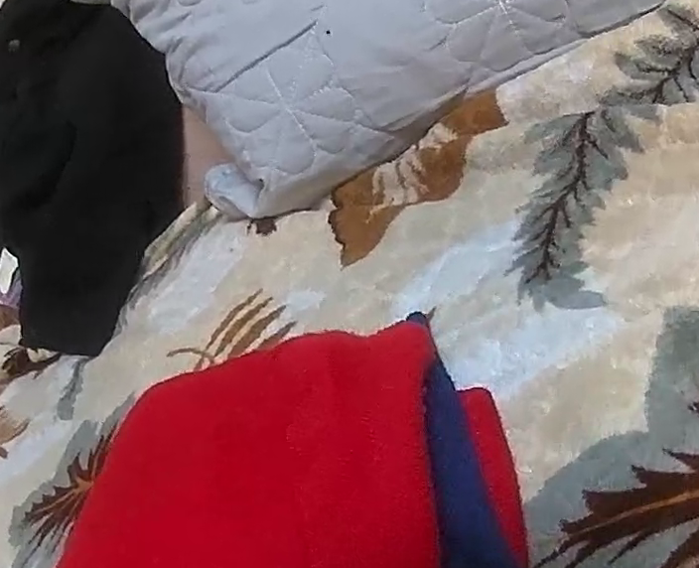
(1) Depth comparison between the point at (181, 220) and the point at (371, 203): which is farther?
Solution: The point at (181, 220) is the more distant one.
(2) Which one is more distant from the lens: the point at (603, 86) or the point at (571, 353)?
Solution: It's the point at (603, 86).
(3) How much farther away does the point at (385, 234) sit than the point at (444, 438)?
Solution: That's about 16.0 cm.
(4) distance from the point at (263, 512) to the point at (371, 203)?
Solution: The distance is about 22.3 cm.
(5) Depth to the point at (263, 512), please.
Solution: The depth is 16.0 cm.
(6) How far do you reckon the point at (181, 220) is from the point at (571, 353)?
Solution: Just about 40.9 cm.
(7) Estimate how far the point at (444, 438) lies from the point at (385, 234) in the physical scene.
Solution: Roughly 17.4 cm in a straight line.
